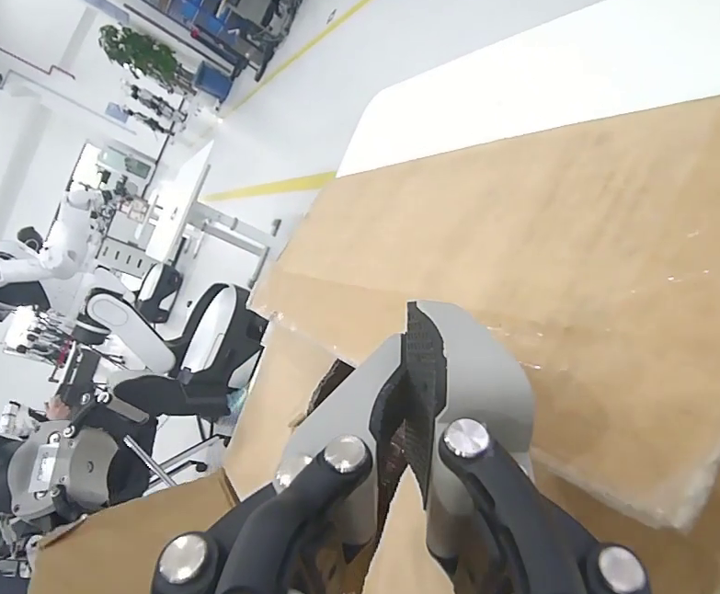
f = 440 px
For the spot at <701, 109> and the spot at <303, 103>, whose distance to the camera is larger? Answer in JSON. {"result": "spot at <303, 103>"}
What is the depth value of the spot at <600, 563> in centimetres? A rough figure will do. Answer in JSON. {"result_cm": 6}
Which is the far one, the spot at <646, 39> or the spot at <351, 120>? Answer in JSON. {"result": "spot at <351, 120>"}
